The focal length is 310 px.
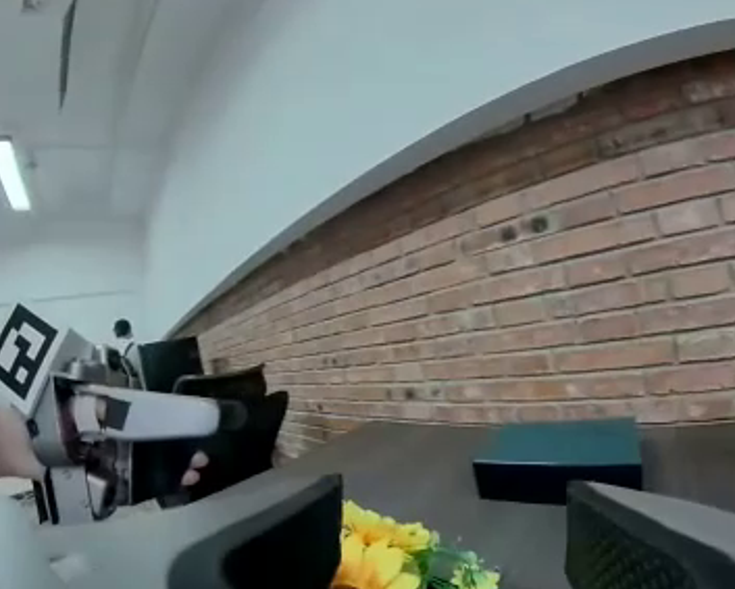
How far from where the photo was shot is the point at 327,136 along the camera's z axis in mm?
864

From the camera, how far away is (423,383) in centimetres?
82.0

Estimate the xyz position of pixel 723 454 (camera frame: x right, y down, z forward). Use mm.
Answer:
(497, 224, 229)

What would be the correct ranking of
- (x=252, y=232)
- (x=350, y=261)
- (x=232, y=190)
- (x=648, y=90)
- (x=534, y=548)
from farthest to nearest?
1. (x=232, y=190)
2. (x=252, y=232)
3. (x=350, y=261)
4. (x=648, y=90)
5. (x=534, y=548)

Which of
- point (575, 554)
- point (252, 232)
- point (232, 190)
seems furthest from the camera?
point (232, 190)

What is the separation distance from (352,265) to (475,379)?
1.721ft

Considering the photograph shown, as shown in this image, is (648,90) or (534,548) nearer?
(534,548)

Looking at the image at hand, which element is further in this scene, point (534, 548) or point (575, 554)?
point (534, 548)

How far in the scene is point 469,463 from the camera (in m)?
0.520

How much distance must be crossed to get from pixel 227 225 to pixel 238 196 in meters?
0.172

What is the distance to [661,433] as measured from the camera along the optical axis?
1.182ft

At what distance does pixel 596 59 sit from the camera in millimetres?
363

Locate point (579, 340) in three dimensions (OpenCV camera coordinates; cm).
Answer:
(40.7, 8.3, 51.2)

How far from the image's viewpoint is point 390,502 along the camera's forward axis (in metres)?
0.462

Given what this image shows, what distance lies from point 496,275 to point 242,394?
89.9 centimetres

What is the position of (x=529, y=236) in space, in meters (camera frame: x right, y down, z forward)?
(0.326, -0.128, 0.586)

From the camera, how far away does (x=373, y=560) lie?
0.151 m

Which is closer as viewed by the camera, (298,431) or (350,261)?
(350,261)

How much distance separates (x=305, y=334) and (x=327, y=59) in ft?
3.106

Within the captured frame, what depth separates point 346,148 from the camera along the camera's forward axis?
0.803 meters

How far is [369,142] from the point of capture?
0.740 metres

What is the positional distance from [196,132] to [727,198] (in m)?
2.481

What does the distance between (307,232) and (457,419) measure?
776mm
